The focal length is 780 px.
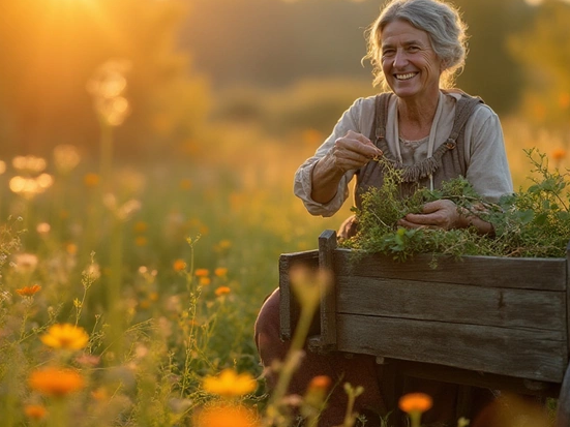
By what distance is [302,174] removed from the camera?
3.22m

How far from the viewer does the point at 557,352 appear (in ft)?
7.24

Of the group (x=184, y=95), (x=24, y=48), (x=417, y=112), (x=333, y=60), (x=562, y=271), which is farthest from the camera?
(x=333, y=60)

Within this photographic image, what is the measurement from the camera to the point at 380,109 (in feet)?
11.1

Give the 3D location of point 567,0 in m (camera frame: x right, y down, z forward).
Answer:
(6.17, -4.65, 17.07)

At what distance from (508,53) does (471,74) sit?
1.23 meters

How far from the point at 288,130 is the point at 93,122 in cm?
1129

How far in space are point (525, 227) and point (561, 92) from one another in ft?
48.2

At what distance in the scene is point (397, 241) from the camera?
2.42 meters

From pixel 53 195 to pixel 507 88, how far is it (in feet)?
60.4

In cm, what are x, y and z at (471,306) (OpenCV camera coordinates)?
(56, 28, 235)

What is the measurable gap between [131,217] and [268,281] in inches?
95.2

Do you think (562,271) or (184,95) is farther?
(184,95)

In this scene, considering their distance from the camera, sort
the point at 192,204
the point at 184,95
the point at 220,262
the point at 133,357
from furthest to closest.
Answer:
1. the point at 184,95
2. the point at 192,204
3. the point at 220,262
4. the point at 133,357

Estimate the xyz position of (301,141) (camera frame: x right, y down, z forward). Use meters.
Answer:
(0.32, -1.41, 15.22)

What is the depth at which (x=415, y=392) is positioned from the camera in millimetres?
3068

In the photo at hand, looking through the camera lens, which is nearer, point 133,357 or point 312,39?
point 133,357

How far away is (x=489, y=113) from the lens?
3.21m

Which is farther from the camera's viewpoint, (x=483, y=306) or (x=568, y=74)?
(x=568, y=74)

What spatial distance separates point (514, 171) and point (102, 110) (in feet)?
15.0

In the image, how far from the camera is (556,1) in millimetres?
17153

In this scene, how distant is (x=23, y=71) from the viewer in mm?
15918

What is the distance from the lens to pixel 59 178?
24.9 ft
